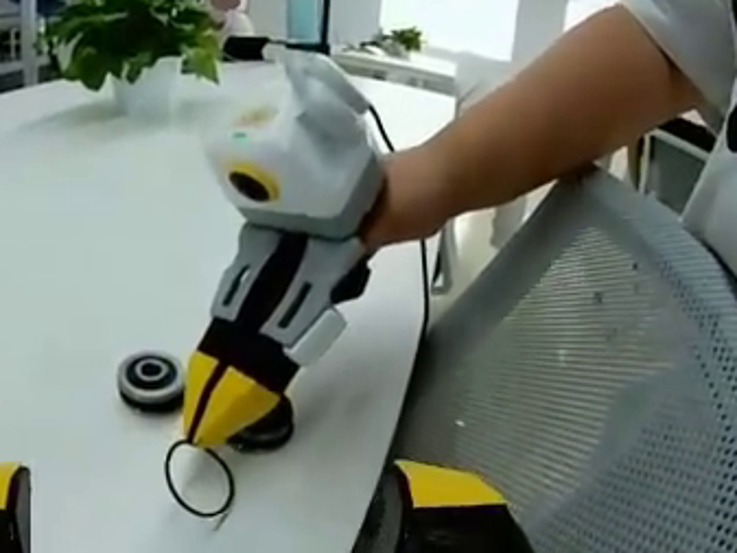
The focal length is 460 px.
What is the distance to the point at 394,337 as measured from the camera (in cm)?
37.0

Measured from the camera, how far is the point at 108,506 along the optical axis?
18.7 centimetres

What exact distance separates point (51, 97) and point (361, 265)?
1.110 metres

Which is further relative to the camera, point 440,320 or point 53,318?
point 440,320

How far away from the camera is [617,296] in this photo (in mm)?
237

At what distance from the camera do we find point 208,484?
219 mm

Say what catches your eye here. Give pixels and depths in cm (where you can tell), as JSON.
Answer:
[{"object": "green plant", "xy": [127, 25], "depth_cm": 67.5}, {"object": "grey mesh chair", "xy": [611, 405]}]

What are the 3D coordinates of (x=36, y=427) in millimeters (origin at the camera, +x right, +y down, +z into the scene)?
(-185, 93, 207)

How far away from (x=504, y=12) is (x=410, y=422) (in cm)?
554.9

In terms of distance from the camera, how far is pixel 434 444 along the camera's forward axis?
0.304m

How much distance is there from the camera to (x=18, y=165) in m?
0.515

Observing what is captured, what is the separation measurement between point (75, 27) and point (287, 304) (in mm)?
774

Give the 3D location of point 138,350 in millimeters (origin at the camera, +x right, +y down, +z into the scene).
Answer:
(-155, 53, 287)

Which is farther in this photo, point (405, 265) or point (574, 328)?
point (405, 265)

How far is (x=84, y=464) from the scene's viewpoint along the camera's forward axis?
202mm

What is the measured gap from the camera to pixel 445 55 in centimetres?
497.7

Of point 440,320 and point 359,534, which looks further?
point 440,320

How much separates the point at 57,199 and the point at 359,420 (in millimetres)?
427
